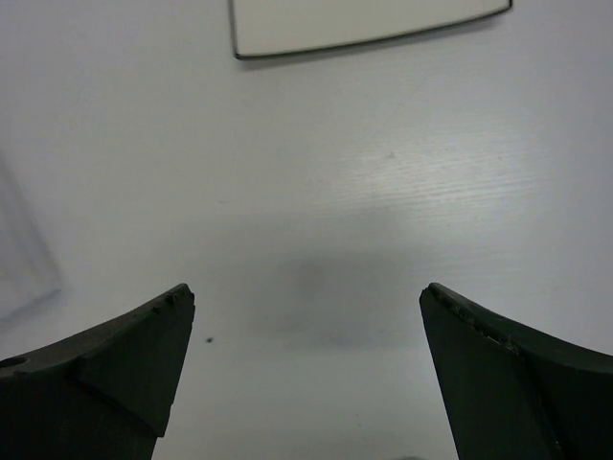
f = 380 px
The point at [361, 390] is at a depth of 328 mm.
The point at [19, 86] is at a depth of 361 mm.
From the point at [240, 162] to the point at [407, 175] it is 142 mm.
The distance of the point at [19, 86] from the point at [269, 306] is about 321 mm.
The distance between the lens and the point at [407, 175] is 307 mm.
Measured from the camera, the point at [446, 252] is 307 mm away.
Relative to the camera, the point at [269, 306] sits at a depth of 336 mm.
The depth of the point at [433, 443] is 321 mm.
